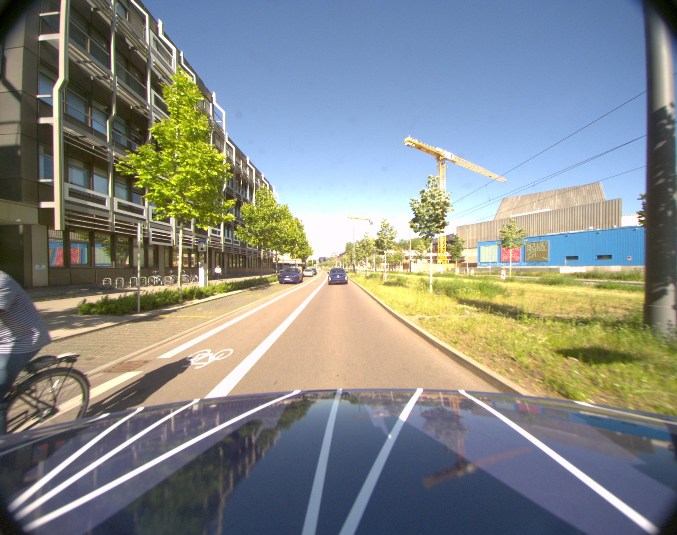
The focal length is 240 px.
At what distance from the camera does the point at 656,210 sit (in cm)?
390

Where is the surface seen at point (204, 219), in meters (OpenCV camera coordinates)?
(-6.03, -2.25, 10.56)

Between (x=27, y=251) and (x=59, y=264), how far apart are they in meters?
1.56

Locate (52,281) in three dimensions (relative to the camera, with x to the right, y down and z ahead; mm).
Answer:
(-14345, 572, 11861)

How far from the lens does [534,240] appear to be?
53.6m

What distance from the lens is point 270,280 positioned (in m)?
23.0

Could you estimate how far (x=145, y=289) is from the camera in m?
15.3

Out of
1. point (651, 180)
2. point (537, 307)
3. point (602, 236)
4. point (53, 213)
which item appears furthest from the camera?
point (602, 236)

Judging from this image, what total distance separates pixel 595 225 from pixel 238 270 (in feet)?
272

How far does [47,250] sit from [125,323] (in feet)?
31.9

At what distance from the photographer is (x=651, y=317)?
13.0 ft

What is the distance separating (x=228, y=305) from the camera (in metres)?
10.9

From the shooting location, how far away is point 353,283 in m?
24.3

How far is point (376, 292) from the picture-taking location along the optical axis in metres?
13.9

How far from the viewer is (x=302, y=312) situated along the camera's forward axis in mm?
9169

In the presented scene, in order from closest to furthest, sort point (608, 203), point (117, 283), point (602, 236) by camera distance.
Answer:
point (117, 283) < point (602, 236) < point (608, 203)

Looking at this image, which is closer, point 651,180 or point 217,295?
point 651,180

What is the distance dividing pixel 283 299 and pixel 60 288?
11.4 m

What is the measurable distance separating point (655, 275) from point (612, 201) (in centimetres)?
8069

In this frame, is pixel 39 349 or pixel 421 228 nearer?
pixel 39 349

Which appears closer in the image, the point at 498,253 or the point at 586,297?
the point at 586,297

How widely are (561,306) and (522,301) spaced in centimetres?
137

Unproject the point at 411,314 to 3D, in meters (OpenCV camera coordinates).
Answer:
(2.37, 1.45, 7.81)
